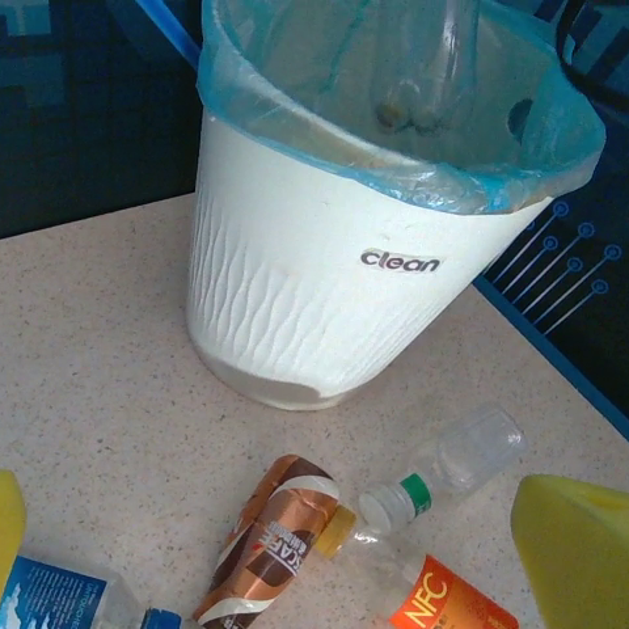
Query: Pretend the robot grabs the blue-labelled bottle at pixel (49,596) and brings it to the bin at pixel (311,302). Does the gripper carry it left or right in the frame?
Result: Right.
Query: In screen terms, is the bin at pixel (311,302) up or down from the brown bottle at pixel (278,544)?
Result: Up.
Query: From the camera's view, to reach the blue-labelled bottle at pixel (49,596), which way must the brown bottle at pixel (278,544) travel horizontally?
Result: Left.
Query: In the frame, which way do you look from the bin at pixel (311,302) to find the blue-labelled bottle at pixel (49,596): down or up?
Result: Down.
